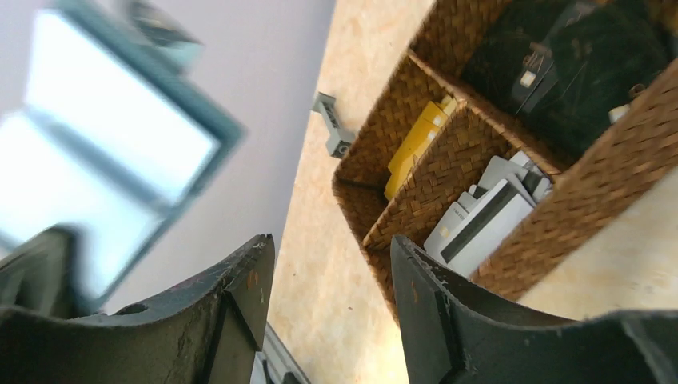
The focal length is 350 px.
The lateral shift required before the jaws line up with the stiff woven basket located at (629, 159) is 15.4 centimetres right.
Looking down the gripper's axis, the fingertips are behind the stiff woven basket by 4.7 centimetres.
